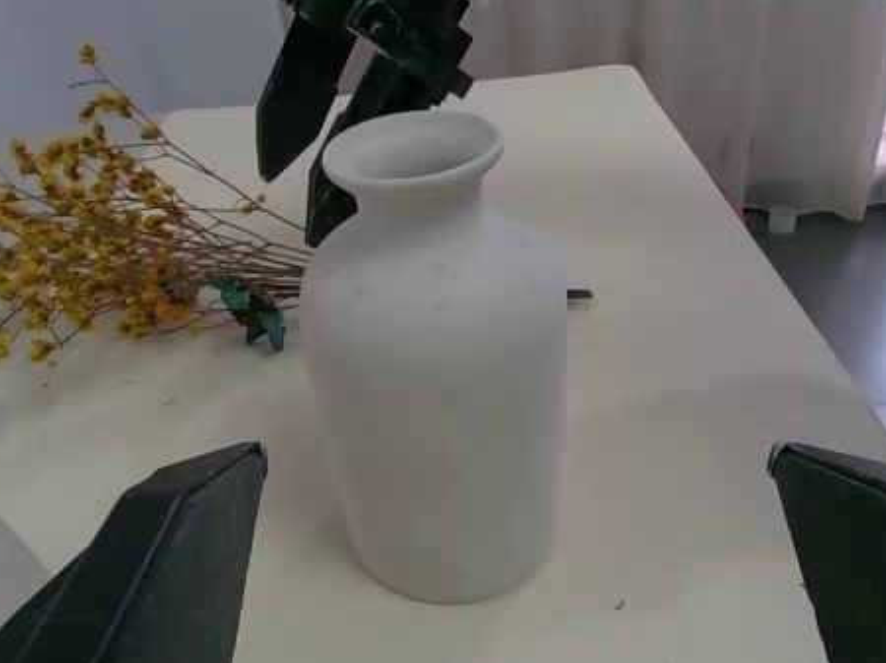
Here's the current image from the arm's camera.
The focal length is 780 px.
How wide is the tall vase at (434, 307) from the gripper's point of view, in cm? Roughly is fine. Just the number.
7
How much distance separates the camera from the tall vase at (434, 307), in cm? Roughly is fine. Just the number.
20
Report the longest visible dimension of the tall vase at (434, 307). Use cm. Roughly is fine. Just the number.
15
